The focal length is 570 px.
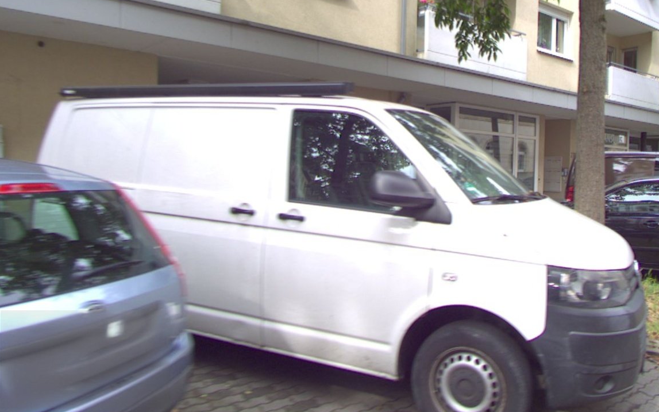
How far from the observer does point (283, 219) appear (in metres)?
3.62

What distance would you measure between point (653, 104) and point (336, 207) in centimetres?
1932

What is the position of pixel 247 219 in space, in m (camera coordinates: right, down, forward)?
(-0.52, 0.08, 3.76)

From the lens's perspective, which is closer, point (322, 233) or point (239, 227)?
point (322, 233)

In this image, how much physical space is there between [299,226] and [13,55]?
20.9 feet

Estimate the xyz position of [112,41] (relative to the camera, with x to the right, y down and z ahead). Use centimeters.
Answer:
(-312, -230, 841)

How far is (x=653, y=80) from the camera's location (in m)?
18.8

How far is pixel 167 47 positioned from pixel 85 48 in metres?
1.15

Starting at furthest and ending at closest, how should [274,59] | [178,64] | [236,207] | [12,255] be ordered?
[178,64]
[274,59]
[236,207]
[12,255]

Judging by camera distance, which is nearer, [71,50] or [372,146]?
[372,146]

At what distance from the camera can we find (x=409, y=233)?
10.6 ft

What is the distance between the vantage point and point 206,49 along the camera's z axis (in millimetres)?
8746

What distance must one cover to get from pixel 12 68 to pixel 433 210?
711 centimetres

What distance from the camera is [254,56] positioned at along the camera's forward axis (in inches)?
358

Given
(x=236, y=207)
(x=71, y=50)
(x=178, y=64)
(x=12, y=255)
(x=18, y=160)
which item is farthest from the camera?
(x=178, y=64)

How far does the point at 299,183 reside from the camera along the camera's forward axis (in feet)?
12.2

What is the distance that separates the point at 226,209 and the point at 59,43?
5909mm

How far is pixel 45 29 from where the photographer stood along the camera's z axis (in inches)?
308

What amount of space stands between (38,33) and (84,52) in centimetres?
66

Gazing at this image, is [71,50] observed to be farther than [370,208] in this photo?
Yes

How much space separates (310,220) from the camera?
3534 millimetres

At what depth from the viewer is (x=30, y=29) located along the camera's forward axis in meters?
7.83

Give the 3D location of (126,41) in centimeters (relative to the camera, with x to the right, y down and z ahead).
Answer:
(-291, -229, 836)
